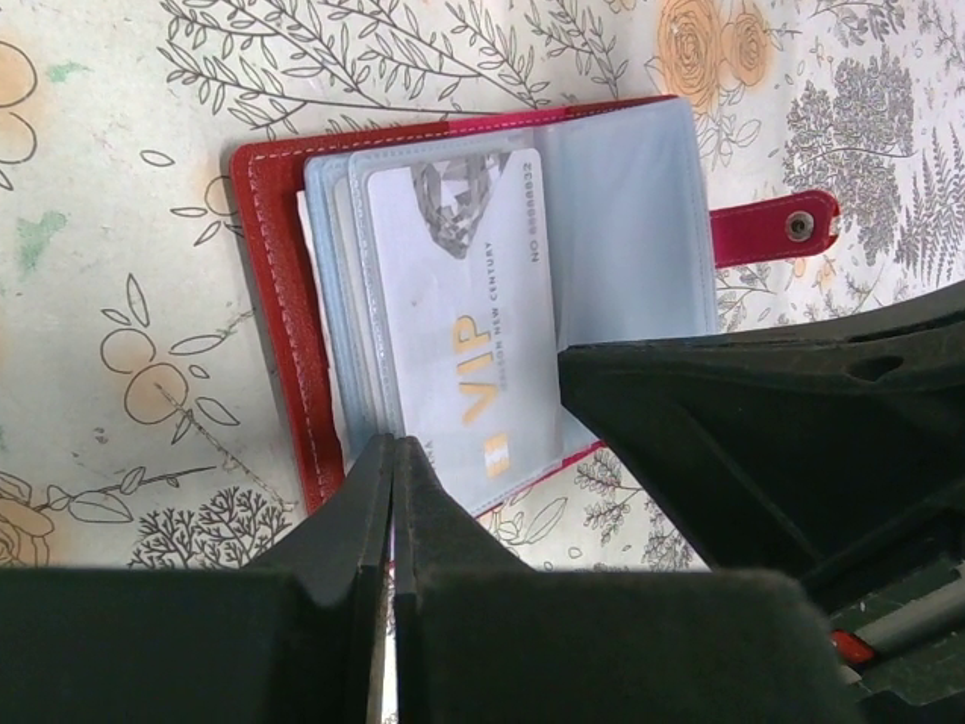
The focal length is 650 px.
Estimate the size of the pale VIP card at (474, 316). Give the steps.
Actual span: about 8.7 cm
Edges: (450, 159), (501, 493)
Apparent span = sqrt((501 - 450)^2 + (493 - 159)^2) = 338 px
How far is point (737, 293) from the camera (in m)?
0.26
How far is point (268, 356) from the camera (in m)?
0.14
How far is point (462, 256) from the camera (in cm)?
15.5
